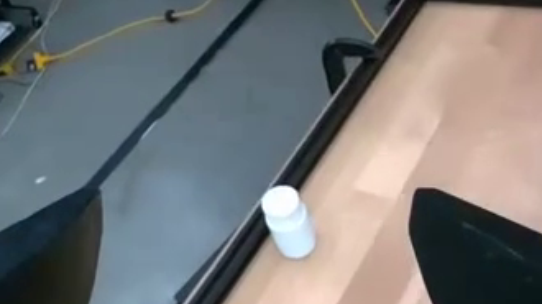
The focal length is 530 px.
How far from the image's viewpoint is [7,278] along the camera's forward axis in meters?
0.068

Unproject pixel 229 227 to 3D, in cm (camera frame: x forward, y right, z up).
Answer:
(170.5, -13.8, -23.9)

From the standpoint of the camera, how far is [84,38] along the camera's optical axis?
2.852 metres

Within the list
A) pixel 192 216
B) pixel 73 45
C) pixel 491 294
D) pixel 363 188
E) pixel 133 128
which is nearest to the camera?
pixel 491 294

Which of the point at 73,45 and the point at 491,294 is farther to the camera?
the point at 73,45

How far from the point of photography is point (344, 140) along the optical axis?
25.29 inches

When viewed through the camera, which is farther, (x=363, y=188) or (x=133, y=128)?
(x=133, y=128)

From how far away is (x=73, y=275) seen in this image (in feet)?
0.294

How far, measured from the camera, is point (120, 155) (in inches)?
81.96

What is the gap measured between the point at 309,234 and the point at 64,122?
2077 millimetres

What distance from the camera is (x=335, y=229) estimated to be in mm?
562

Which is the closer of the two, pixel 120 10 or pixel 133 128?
pixel 133 128

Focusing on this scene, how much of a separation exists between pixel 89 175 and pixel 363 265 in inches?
67.87

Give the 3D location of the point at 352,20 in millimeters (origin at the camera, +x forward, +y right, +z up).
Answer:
(2326, 340, 566)

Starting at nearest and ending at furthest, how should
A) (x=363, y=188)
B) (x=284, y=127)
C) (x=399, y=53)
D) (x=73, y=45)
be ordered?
(x=363, y=188) < (x=399, y=53) < (x=284, y=127) < (x=73, y=45)

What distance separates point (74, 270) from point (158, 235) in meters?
1.713

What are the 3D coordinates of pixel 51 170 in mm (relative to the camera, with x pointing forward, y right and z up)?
(2132, -920, -78)

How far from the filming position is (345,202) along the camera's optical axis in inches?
22.86

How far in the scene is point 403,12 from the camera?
0.764 m

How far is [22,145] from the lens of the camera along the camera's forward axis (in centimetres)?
229.6

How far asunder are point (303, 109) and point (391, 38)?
126.9 cm

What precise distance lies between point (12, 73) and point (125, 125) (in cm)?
105.8

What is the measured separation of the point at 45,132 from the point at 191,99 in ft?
2.345
